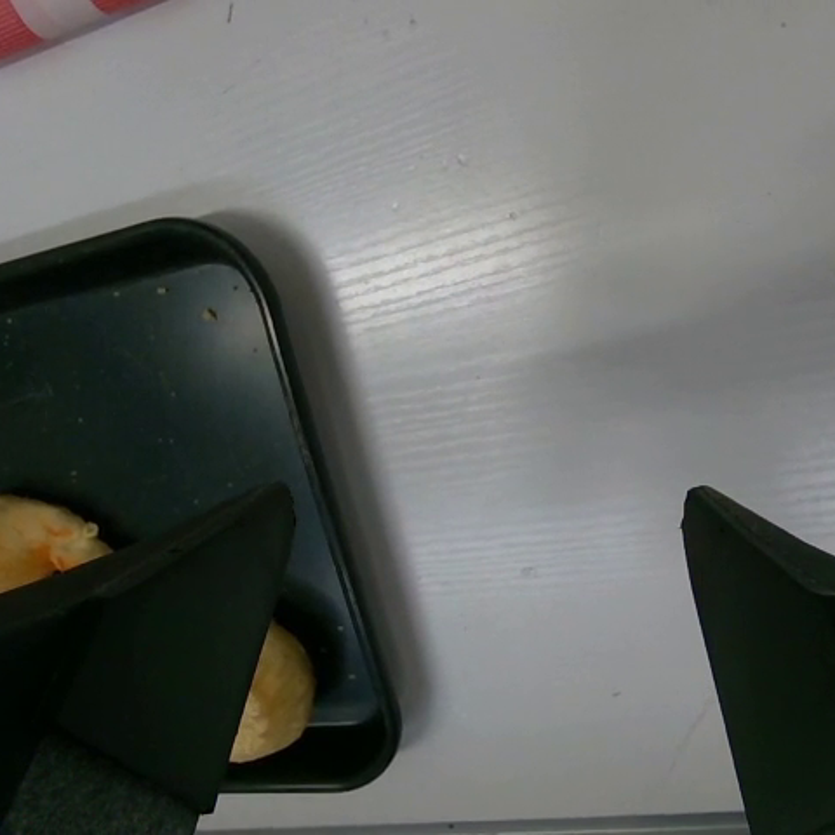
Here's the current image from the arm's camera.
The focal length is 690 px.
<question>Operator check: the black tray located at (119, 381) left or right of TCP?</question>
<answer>left</answer>
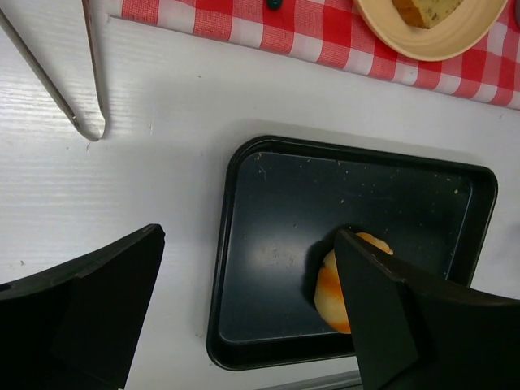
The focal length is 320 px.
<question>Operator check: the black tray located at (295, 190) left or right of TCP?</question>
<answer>right</answer>
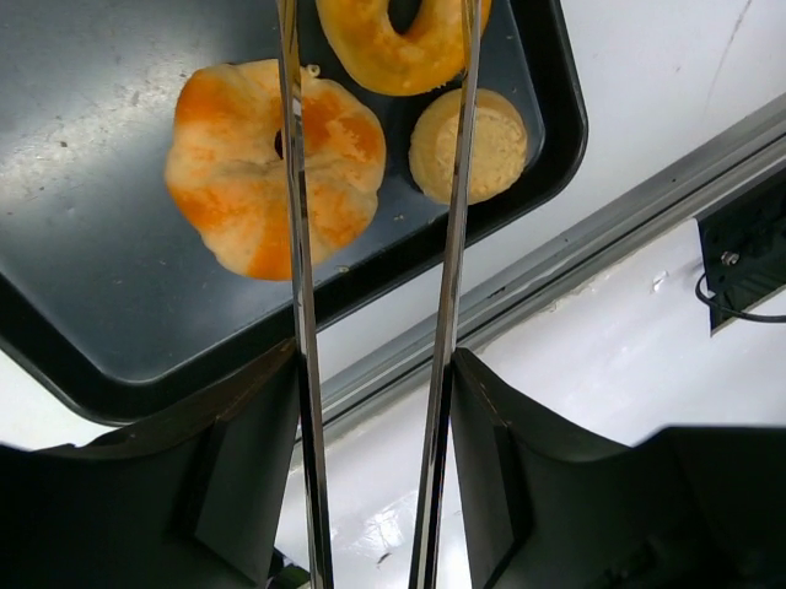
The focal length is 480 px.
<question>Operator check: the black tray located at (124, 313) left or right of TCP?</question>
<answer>left</answer>
